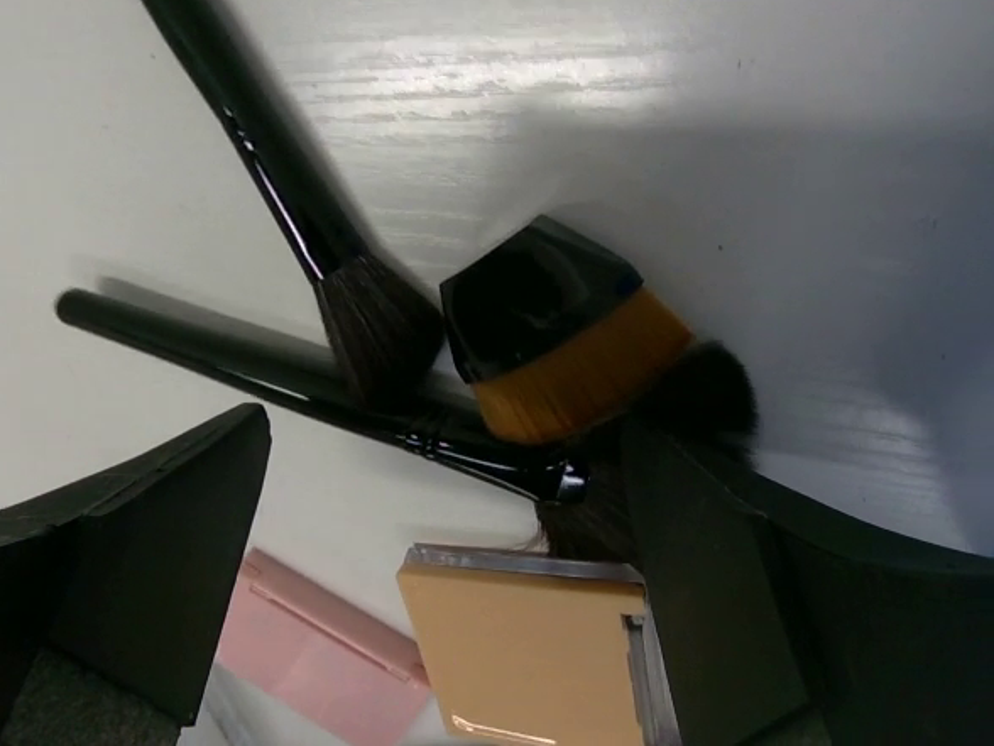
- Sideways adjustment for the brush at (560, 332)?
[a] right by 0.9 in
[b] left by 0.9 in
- a
